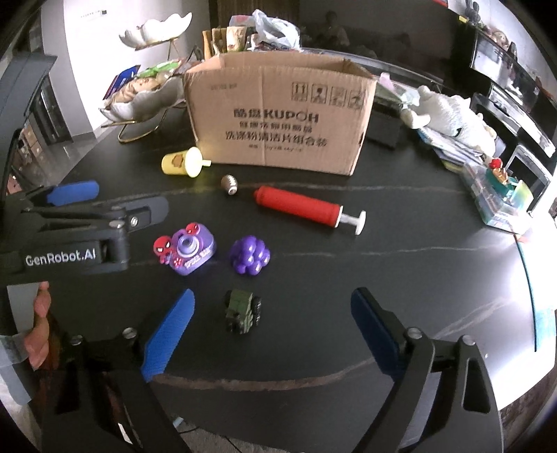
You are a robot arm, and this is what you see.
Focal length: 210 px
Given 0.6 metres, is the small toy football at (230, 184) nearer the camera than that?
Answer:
Yes.
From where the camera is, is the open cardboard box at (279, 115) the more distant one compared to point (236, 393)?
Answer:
Yes.
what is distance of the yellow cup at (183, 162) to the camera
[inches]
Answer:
10.7 inches.
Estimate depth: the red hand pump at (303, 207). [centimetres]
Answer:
23.8 centimetres.
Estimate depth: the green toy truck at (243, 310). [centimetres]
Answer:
15.8 centimetres.
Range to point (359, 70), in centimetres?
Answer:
22.1 centimetres.
